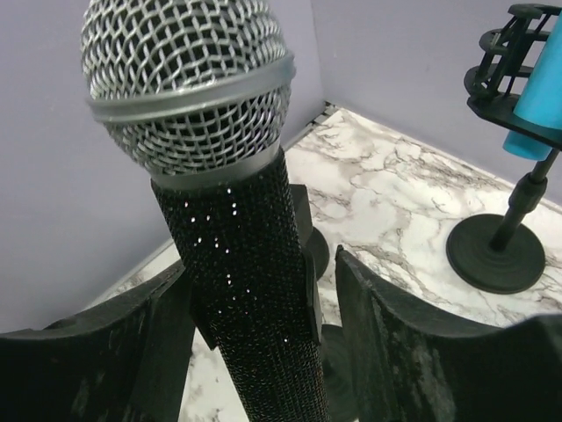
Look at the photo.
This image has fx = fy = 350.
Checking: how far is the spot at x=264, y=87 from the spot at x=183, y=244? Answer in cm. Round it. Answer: Straight line: 5 cm.
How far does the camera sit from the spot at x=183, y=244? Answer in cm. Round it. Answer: I'd estimate 10 cm.
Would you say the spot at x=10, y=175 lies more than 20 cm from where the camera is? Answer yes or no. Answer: Yes
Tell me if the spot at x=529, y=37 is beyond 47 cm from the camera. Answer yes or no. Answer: No
